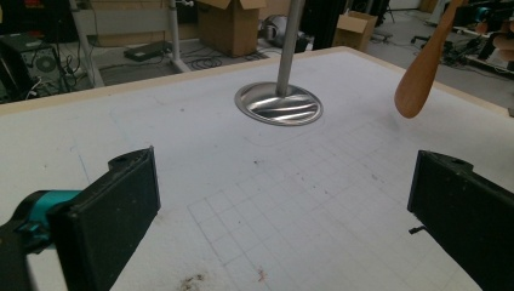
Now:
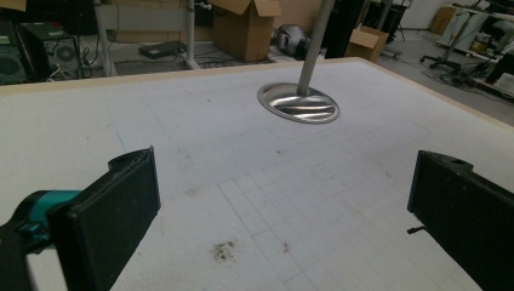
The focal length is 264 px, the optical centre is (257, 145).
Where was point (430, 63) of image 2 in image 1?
[422, 44]
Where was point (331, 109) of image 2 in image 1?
[313, 108]
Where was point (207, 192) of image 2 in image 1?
[176, 217]
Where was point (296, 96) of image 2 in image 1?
[275, 97]
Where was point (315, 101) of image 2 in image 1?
[296, 100]
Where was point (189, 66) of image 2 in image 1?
[176, 66]
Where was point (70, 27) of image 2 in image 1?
[49, 35]
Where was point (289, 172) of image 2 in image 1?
[266, 185]
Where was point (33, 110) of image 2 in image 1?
out of view
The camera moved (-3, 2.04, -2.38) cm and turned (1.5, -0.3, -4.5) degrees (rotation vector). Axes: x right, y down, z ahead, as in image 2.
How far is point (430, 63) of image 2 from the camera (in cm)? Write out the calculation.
In image 1: (422, 44)
Lens distortion: small
With the camera's turn undone = (422, 44) rotated by (-1.5, 0.3, 4.5) degrees = (430, 65)
Disparity in y = 65 - 63 = 2 px, too small to triangulate
Depth by eye ≈ 334.6 cm
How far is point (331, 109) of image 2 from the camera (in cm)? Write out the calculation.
In image 1: (313, 108)
Lens distortion: small
With the camera's turn undone = (313, 108) rotated by (-1.5, 0.3, 4.5) degrees = (317, 120)
Disparity in x = 317 - 331 = -14 px
Pixels from centre = 317 - 257 = 60 px
Depth = (focal length * move right - pixels from centre * move ahead) / disparity = (264 * (-3) - 60 * (-2.38)) / (-14) = (-792 - (-142.8)) / (-14) = -649.2 / (-14) = 46.4 cm
